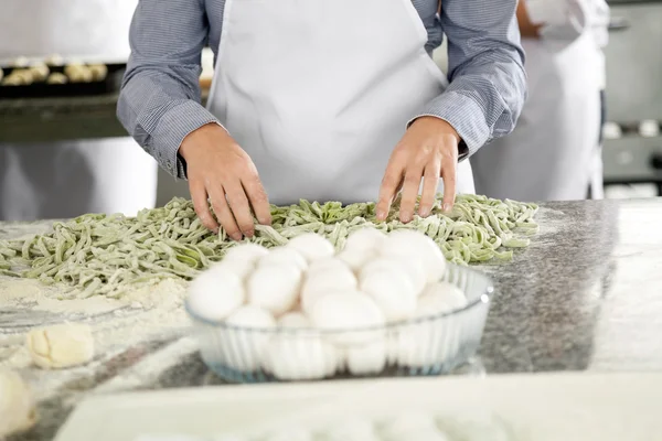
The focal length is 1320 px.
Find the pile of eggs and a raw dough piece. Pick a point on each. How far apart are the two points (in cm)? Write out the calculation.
Pile of eggs: pixel (327, 305), depth ≈ 99.1 cm
Raw dough piece: pixel (61, 345), depth ≈ 111.2 cm
Offset across the image ≈ 22.9 cm
Depth offset = 111.2 − 99.1 = 12.1 cm
Straight-line distance = √(offset across the image² + depth offset²) = √(22.9² + 12.1²) = 25.9 cm
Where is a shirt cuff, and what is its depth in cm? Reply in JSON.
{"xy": [460, 119], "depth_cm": 157.6}
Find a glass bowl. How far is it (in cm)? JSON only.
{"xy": [352, 345], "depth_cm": 99.2}
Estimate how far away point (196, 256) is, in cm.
142.4
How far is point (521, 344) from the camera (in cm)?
113.1
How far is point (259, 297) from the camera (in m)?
1.024
